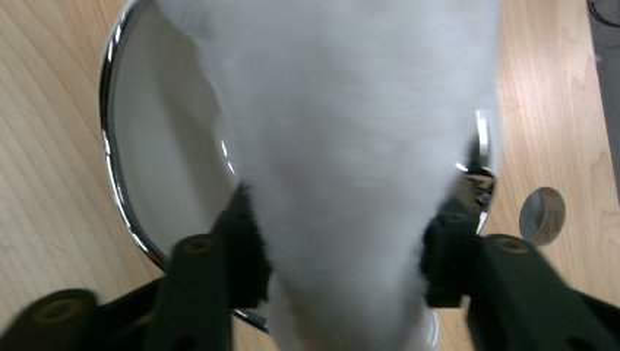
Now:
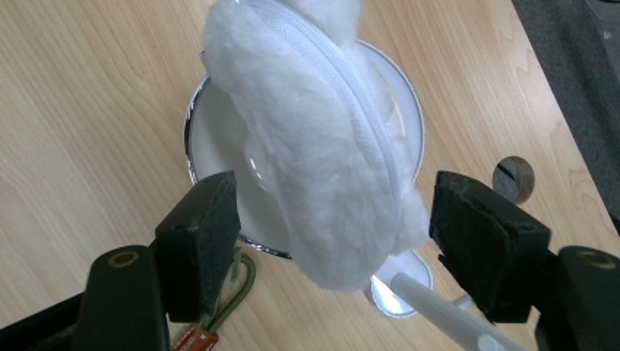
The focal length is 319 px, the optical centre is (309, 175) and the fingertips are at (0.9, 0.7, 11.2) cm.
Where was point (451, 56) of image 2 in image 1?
[503, 52]
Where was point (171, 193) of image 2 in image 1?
[85, 187]
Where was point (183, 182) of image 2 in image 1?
[104, 173]
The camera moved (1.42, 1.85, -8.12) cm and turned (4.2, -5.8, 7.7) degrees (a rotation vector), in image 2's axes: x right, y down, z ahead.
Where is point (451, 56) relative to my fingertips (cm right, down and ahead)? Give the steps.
Match in image 1: (503, 52)
Lens distortion: small
With the camera's turn undone = (503, 52) rotated by (-4.2, 5.8, -7.7) degrees = (526, 43)
Parallax in x = 526 − 451 = 75 px
Pixels from centre = 526 − 309 = 217 px
Depth = (focal length × move right − pixels from centre × move ahead) / parallax = (319 × 1.42 − 217 × (-8.12)) / 75 = (452.98 − (-1762.04)) / 75 = 2215.02 / 75 = 29.5 cm
Right of the camera = (x − centre x) × depth / focal length = (451 − 309) × 29.5 / 319 = 13.1 cm
Down from the camera = (y − centre y) × depth / focal length = (56 − 175) × 29.5 / 319 = -11.0 cm
Offset = (right, down, depth) − fingertips = (13.1, -11.0, 29.5) − (0.9, 0.7, 11.2) = (12.2, -11.7, 18.3) cm
Between the fingers? no
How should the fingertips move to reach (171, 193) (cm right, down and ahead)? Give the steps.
Match in image 1: (85, 187)
Lens distortion: small
With the camera's turn undone = (85, 187) rotated by (-4.2, 5.8, -7.7) degrees = (133, 235)
Parallax in y = 235 − 193 = 42 px
Pixels from centre = 235 − 175 = 60 px
Depth = (focal length × move down − pixels from centre × move ahead) / parallax = (319 × 1.85 − 60 × (-8.12)) / 42 = (590.15 − (-487.2)) / 42 = 1077.35 / 42 = 25.7 cm
Right of the camera = (x − centre x) × depth / focal length = (171 − 309) × 25.7 / 319 = -11.1 cm
Down from the camera = (y − centre y) × depth / focal length = (193 − 175) × 25.7 / 319 = 1.5 cm
Offset = (right, down, depth) − fingertips = (-11.1, 1.5, 25.7) − (0.9, 0.7, 11.2) = (-12.0, 0.8, 14.5) cm
Between the fingers? no
